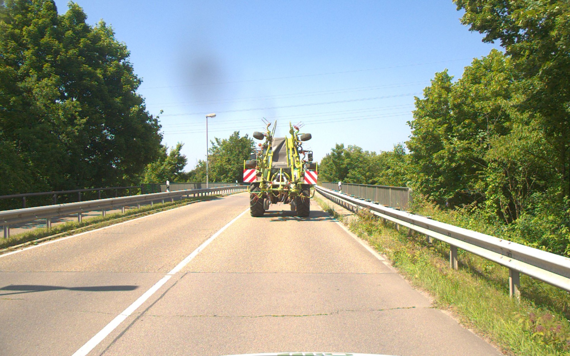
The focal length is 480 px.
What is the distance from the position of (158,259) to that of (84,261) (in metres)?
1.23

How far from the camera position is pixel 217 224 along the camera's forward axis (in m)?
15.0

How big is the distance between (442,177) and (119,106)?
19.3 metres

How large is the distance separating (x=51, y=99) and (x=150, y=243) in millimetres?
17932

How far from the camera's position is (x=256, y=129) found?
16787 millimetres

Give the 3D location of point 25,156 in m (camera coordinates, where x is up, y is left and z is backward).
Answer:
(0.80, 11.74, -21.30)

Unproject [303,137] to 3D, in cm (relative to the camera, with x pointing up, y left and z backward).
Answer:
(127, -48, -1694)

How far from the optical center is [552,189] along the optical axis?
1293 centimetres

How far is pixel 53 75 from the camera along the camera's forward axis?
80.2 feet

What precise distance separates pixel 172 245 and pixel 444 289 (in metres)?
6.08

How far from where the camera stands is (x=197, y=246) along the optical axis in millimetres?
10171

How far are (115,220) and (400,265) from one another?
10736mm

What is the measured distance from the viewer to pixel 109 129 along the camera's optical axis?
3013 cm

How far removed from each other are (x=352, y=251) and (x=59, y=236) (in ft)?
23.5

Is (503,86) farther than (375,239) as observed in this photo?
Yes

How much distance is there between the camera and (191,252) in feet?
30.6

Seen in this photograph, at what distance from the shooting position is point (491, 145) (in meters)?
16.0

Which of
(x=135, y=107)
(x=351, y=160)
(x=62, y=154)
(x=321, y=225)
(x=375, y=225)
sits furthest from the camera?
(x=351, y=160)

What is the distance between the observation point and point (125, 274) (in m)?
7.17

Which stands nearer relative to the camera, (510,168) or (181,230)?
(181,230)

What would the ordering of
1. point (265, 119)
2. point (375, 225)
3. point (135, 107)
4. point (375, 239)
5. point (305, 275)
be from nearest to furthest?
point (305, 275) < point (375, 239) < point (375, 225) < point (265, 119) < point (135, 107)

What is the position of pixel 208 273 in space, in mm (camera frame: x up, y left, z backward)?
(-1425, 1239, -7311)
